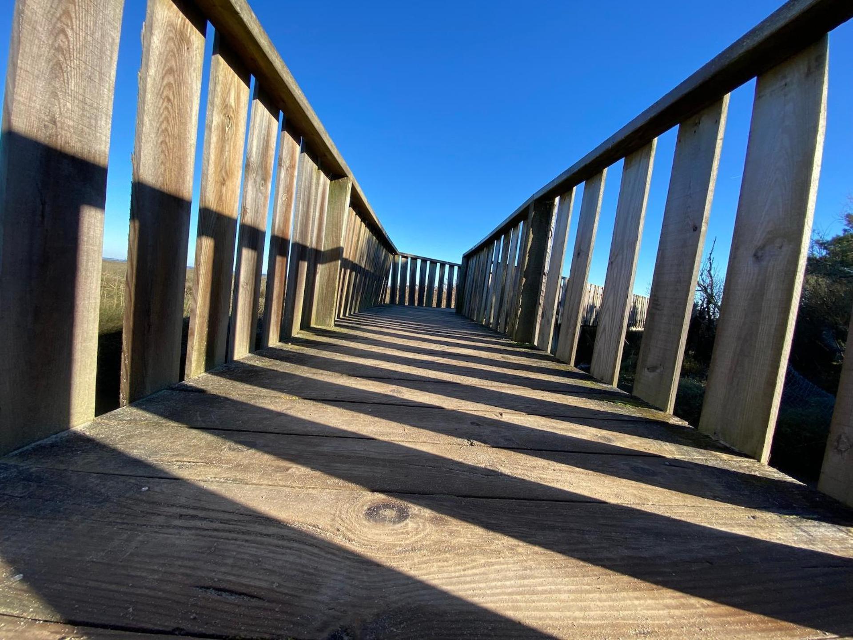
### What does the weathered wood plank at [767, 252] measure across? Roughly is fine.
Around 6 in

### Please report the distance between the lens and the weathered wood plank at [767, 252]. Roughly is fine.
Around 41 in

